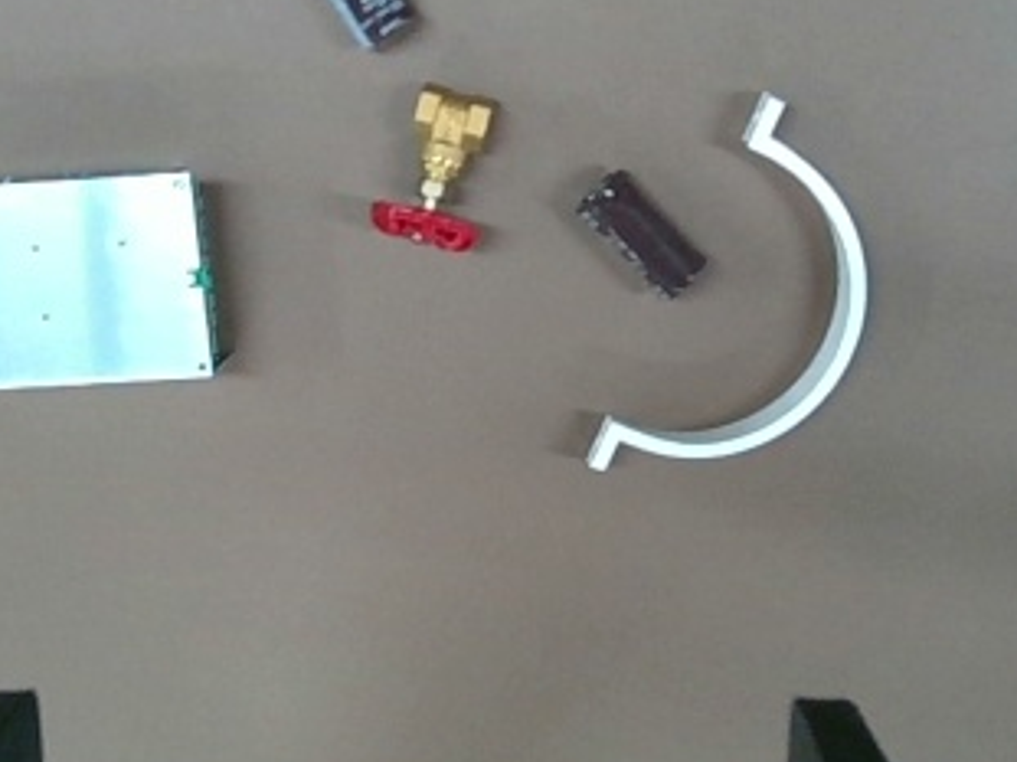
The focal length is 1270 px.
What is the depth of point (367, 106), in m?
0.613
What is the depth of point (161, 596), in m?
0.671
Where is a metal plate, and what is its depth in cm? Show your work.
Pixel: (73, 282)
Edge pixels: (64, 182), (78, 385)
Apparent size = √((78 − 64)² + (385 − 182)²) = 203 px
Physical size ≈ 9.7 cm
Distance = focal length × physical size / apparent size = 1270 × 9.7 / 203 = 60.7 cm
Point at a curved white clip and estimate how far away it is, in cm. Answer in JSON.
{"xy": [757, 430], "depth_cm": 61.9}
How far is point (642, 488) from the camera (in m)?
0.650
